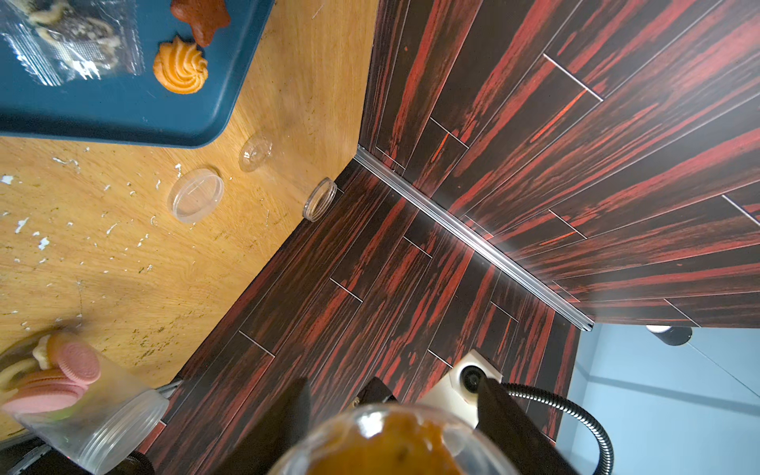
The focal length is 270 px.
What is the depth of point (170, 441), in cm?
57.6
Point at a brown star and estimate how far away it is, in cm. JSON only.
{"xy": [200, 18], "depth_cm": 19.5}
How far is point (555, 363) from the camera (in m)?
0.84
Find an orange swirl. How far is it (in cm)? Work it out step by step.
Pixel: (181, 67)
Opposite edges: (171, 91), (191, 43)
Size in the image = sqrt((191 - 171)^2 + (91 - 43)^2) = 52 px
Actual size: about 3.9 cm
Depth = focal length * actual size / size in the image = 270 * 3.9 / 52 = 20.2 cm
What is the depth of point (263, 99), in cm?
33.4
